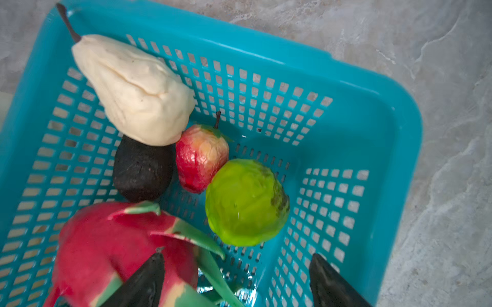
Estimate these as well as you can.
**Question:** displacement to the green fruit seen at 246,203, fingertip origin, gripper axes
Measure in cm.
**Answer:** Right: 0.5 cm, then up: 0.3 cm, then forward: 4.0 cm.

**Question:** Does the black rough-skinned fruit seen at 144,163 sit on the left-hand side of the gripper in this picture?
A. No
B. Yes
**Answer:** B. Yes

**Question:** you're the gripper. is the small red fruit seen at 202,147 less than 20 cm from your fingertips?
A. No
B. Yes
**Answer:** B. Yes

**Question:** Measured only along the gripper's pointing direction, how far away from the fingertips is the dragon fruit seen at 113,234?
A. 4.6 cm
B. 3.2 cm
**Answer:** B. 3.2 cm

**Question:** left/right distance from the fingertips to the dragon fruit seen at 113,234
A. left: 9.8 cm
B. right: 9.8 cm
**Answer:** A. left: 9.8 cm

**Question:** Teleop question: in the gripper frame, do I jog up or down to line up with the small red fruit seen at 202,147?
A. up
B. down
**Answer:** A. up

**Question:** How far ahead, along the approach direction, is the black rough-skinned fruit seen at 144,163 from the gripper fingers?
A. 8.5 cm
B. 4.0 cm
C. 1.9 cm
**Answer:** A. 8.5 cm

